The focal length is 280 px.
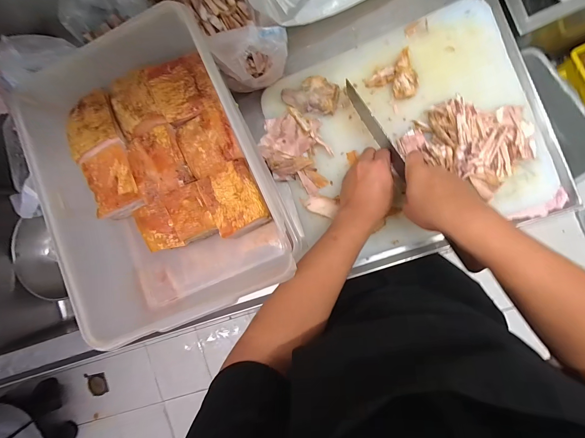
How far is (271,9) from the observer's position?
42.0 cm

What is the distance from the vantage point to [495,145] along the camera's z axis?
420 mm

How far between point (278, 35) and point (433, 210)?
280 mm

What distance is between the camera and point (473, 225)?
1.048 feet

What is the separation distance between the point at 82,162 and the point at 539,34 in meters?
1.324

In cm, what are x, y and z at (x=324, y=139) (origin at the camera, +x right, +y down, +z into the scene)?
(5.5, -13.8, 48.5)

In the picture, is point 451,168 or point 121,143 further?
point 451,168

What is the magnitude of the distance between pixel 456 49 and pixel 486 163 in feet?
0.633

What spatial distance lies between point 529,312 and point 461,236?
3.68 inches

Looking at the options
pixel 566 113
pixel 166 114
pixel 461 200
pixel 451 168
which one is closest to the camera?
pixel 461 200

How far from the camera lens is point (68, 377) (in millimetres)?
1533

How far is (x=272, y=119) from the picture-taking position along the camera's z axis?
1.616ft

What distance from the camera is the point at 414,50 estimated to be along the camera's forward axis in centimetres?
45.5

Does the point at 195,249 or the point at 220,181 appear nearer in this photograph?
the point at 220,181

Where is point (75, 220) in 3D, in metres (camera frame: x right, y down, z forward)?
(-0.283, 0.002, 0.364)

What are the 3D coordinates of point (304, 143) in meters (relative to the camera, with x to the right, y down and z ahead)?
(0.020, -0.128, 0.473)

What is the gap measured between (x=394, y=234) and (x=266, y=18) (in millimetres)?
414

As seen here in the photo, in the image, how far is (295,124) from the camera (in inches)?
18.92

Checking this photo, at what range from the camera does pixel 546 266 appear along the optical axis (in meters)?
0.282

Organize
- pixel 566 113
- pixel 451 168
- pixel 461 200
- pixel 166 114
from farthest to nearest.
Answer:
pixel 566 113 > pixel 451 168 > pixel 166 114 > pixel 461 200

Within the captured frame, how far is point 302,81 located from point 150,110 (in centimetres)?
24.8

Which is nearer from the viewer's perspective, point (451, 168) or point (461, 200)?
point (461, 200)

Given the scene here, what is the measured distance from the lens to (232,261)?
0.408 meters
